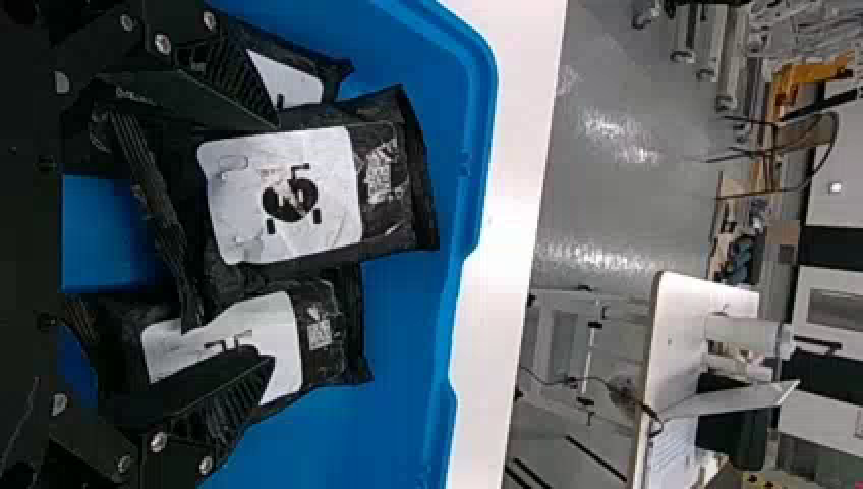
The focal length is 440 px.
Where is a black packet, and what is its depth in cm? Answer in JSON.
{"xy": [108, 318], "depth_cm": 18.2}
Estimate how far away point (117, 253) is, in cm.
19.9
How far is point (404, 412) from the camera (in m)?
0.263
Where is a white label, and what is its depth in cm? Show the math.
Position in the image: (283, 194)
Edge pixels: (210, 207), (357, 183)
Span in pixels = sqrt((357 - 210)^2 + (207 - 183)^2) = 149 px
Physical span: about 6.6 cm
Distance = focal length * physical span / span in pixels = 440 * 6.6 / 149 = 19.5 cm
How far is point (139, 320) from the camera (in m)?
0.182
